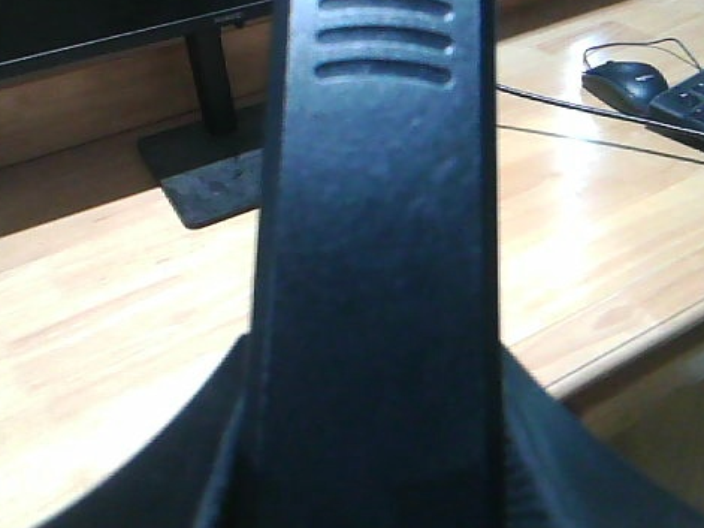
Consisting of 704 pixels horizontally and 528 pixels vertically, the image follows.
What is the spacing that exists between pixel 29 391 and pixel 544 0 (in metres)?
0.84

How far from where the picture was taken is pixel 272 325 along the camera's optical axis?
94mm

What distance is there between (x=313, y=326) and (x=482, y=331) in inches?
0.85

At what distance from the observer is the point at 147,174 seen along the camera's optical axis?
743mm

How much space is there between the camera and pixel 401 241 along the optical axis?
9.7cm

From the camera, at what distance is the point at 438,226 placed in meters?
0.10

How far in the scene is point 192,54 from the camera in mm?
727

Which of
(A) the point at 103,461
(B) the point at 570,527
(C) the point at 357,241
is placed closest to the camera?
(B) the point at 570,527

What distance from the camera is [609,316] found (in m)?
0.54

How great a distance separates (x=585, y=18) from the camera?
0.98 metres

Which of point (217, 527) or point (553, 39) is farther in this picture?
point (553, 39)

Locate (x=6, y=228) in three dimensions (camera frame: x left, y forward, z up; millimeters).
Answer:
(316, 685, 34)

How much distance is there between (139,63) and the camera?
787 millimetres

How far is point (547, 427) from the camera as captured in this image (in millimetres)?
95

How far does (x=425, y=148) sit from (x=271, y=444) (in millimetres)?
43

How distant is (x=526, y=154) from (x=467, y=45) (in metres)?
0.64

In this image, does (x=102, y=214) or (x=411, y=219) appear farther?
(x=102, y=214)

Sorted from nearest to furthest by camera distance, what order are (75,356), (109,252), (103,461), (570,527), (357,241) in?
(570,527), (357,241), (103,461), (75,356), (109,252)

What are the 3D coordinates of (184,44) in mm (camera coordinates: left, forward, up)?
(184, 796, 241)

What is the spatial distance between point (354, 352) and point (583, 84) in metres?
0.80

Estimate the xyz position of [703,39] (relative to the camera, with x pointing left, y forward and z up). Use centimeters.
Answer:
(-43.8, 89.7, 28.0)
